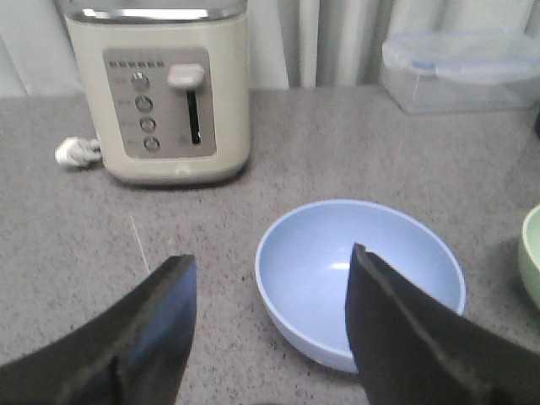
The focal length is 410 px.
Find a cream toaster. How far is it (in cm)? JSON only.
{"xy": [162, 63], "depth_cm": 33.4}
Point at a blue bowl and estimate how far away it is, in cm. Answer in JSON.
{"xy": [305, 251], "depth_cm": 32.7}
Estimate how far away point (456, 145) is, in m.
0.499
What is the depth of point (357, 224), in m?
0.331
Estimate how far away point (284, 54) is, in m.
0.611
